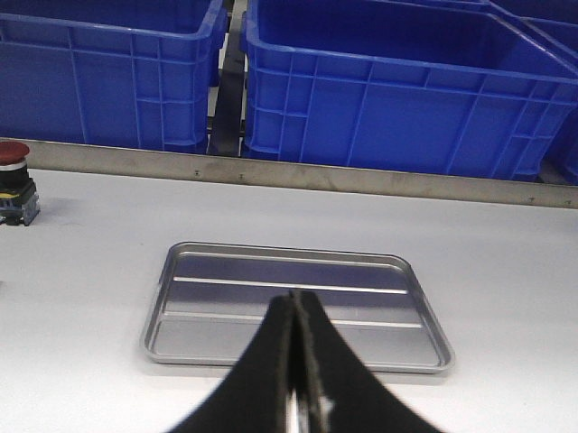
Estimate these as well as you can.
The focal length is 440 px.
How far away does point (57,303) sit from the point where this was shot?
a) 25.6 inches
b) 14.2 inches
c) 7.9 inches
b)
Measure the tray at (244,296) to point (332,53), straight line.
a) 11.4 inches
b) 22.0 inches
a)
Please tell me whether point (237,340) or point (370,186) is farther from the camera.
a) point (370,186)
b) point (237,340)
a)
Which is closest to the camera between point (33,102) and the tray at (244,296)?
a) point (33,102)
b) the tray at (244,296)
b)
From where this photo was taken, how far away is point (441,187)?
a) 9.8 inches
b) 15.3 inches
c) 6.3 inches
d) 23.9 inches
d)
